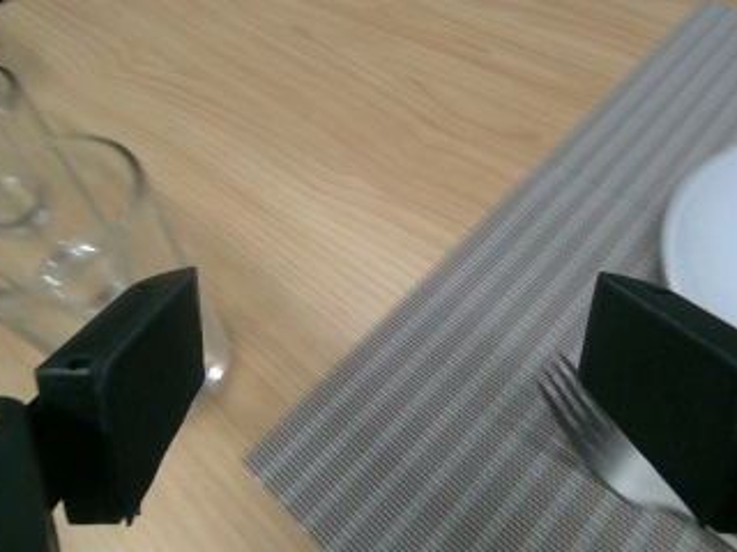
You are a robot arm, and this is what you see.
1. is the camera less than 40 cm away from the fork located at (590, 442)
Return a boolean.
true
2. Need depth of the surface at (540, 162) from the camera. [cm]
29.2 cm
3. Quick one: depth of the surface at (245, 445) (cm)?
20.6 cm
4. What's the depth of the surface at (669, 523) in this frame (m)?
0.185 m
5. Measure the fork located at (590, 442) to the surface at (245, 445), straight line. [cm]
13.8 cm
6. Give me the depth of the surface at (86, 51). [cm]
39.4 cm
